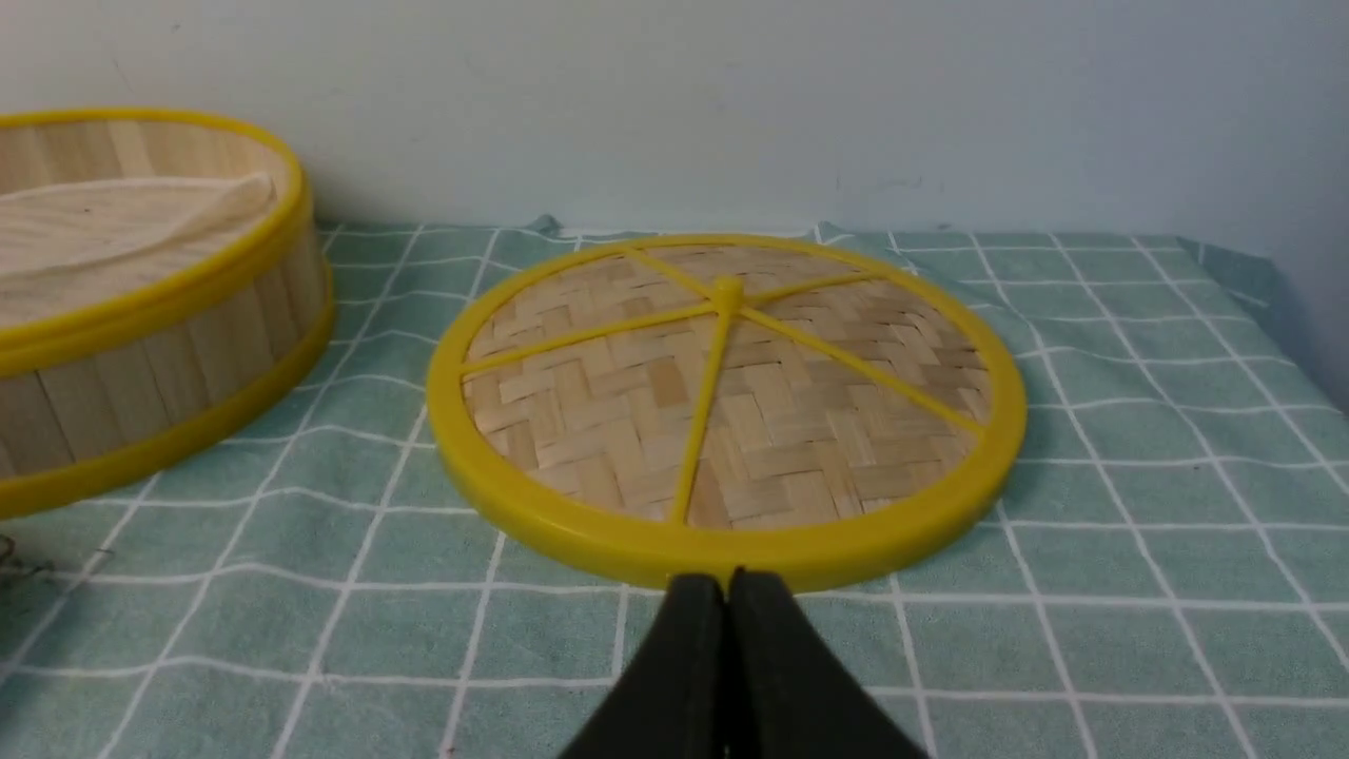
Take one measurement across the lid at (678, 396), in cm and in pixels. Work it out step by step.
Actual size: about 23.2 cm
Opposite edges: (483, 440), (986, 327)
Apparent size = sqrt((986 - 483)^2 + (440 - 327)^2) = 516 px
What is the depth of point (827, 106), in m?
0.533
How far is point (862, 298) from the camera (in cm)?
44.8
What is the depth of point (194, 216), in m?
0.493
